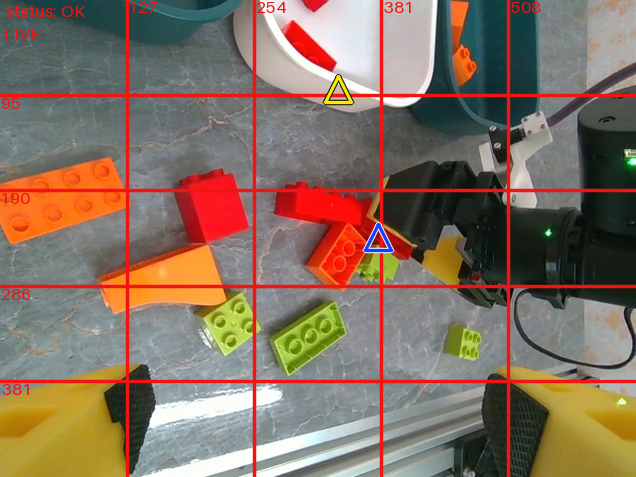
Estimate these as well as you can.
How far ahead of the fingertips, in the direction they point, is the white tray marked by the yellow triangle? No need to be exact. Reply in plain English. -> The white tray marked by the yellow triangle is 9 inches ahead.
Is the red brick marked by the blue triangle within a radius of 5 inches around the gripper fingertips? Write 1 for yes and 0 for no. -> 0
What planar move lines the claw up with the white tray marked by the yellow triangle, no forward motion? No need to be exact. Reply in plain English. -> 1 inch to the right and 2 inches up in the tool frame.
